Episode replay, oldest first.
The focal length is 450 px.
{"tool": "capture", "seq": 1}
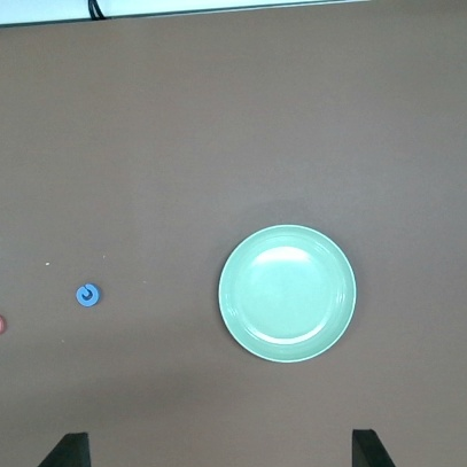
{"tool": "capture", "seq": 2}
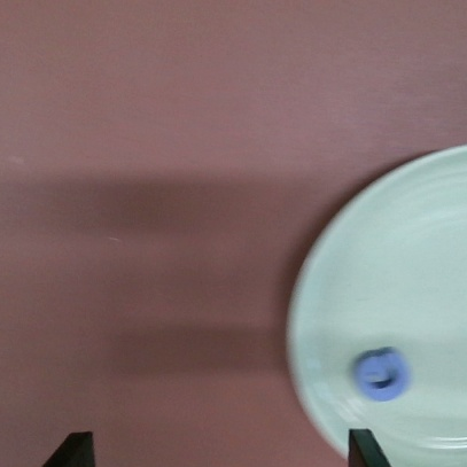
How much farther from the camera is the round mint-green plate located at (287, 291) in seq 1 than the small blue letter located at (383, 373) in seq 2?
39.9cm

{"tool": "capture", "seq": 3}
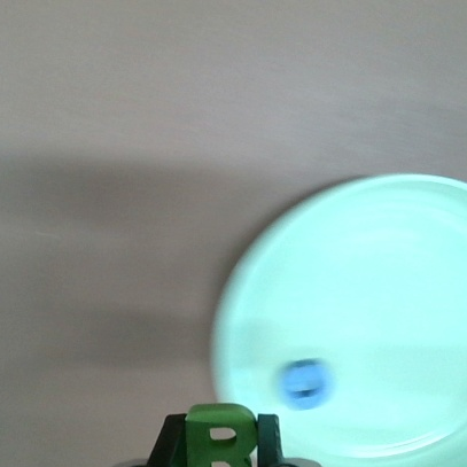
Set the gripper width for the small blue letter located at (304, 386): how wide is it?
3.1cm

